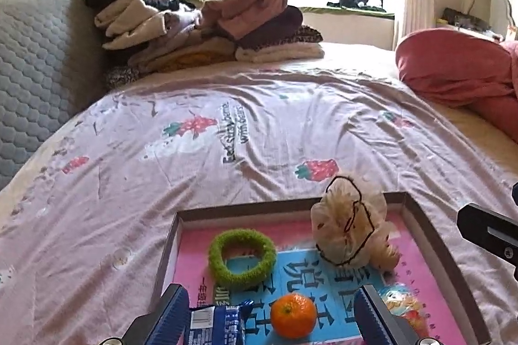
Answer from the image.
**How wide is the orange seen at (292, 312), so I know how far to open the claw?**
3.9 cm

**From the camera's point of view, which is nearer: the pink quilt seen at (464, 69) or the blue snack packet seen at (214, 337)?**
the blue snack packet

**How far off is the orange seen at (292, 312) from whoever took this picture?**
22.2 cm

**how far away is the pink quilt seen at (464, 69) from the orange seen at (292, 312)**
81.9 cm

